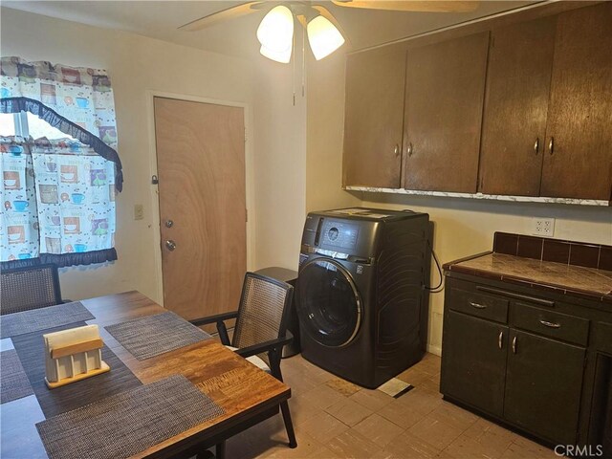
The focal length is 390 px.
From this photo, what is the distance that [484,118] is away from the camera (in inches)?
91.9

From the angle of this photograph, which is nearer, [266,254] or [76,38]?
[76,38]

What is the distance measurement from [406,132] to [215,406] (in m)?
2.20

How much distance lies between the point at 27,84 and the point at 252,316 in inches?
74.7

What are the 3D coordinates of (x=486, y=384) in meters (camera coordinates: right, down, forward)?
(1.00, 0.86, 2.15)

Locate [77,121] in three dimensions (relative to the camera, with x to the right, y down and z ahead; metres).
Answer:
(-1.45, -0.68, 2.47)

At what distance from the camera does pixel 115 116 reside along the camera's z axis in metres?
2.67

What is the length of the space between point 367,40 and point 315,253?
1.52m

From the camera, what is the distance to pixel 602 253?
2.13 meters

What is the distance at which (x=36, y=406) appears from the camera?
1154 mm

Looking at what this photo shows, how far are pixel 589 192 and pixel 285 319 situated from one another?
1.66m

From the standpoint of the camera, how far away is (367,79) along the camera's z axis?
2.88m

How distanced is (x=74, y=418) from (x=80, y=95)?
2.10 m

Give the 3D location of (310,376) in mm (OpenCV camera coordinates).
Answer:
(30, 1016, 2695)

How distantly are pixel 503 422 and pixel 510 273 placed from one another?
824 mm

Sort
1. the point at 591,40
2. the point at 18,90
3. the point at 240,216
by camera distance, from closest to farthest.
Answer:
the point at 591,40 < the point at 18,90 < the point at 240,216

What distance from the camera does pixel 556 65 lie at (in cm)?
203

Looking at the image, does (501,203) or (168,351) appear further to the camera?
(501,203)

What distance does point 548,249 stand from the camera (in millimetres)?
2334

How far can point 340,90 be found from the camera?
303 centimetres

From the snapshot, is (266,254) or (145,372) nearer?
(145,372)

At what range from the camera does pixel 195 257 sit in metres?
3.22

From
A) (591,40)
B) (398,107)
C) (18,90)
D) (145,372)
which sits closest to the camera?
(145,372)
